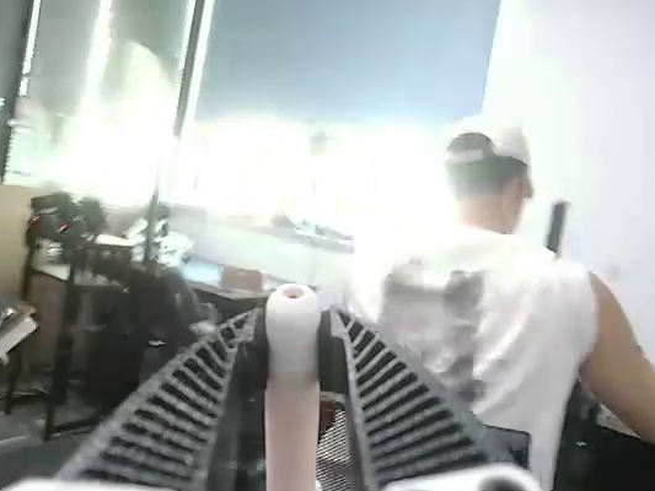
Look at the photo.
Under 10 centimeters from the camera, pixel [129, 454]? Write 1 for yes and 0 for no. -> 1
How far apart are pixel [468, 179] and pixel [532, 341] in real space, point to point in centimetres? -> ~26.8 centimeters.
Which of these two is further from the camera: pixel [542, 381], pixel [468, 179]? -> Pixel [468, 179].
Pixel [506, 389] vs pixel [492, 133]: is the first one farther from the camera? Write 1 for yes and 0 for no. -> 0
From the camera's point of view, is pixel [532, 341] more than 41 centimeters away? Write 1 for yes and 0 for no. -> 1
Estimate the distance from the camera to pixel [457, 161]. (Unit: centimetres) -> ~86.5 centimeters.
